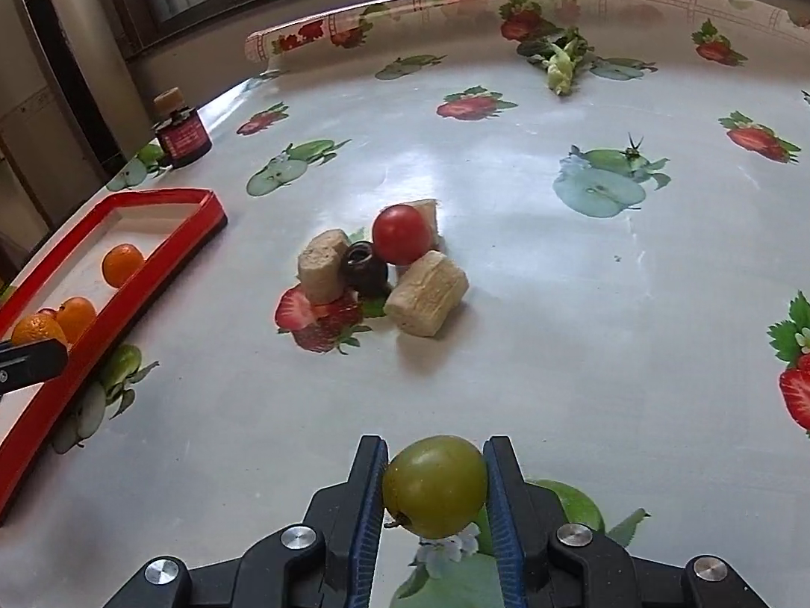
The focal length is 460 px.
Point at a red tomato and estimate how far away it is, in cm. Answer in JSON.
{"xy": [401, 233], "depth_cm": 21.8}
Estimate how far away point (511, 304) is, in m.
0.224
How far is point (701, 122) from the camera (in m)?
0.322
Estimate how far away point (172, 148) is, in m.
0.444
